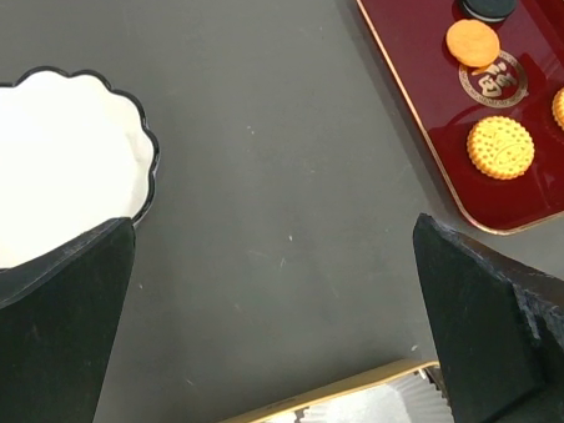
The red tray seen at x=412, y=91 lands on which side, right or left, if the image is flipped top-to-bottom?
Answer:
right
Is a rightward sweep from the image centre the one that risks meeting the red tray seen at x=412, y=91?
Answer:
yes
